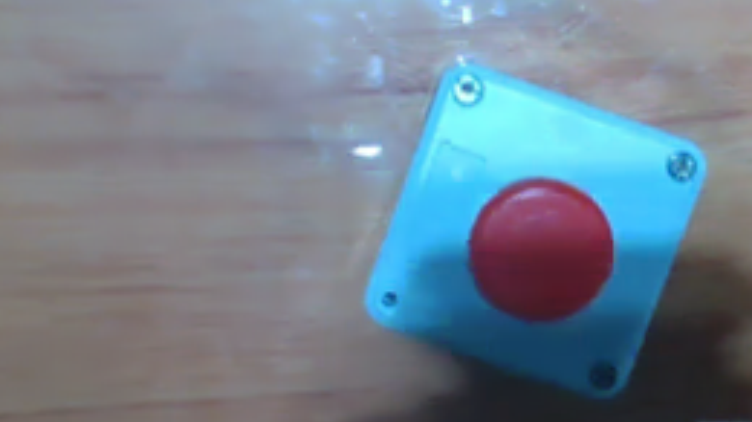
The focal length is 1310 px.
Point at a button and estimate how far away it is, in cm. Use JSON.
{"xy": [545, 229], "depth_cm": 31.1}
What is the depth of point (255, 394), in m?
0.407
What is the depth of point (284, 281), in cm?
40.3
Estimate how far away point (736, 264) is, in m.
0.405
